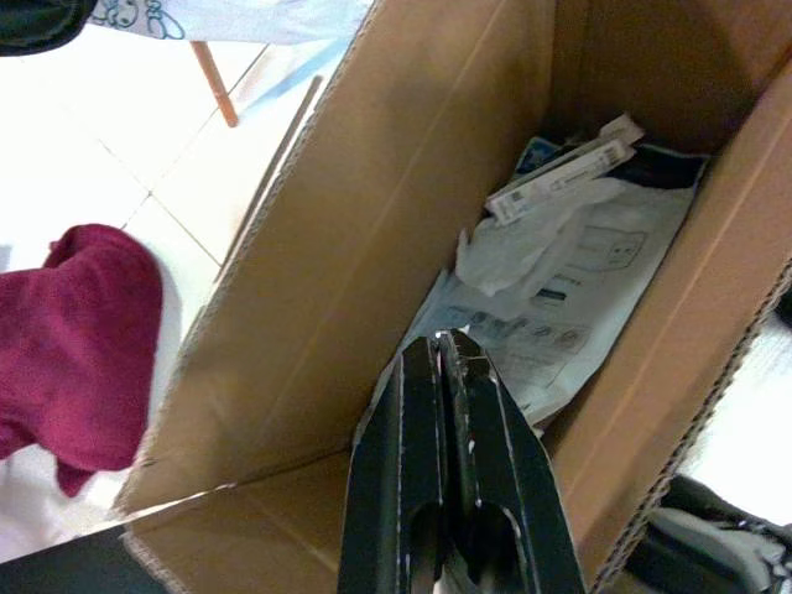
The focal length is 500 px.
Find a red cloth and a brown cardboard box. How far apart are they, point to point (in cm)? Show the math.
Red cloth: pixel (78, 316), depth ≈ 67.2 cm
Brown cardboard box: pixel (433, 105), depth ≈ 31.6 cm
Gap in the image plane ≈ 48.2 cm
Depth gap = 67.2 - 31.6 = 35.6 cm
Total distance = √(gap in the image plane² + depth gap²) = √(48.2² + 35.6²) = 59.9 cm
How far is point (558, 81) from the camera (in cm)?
49.3
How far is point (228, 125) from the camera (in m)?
0.81
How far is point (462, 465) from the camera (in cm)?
6.7
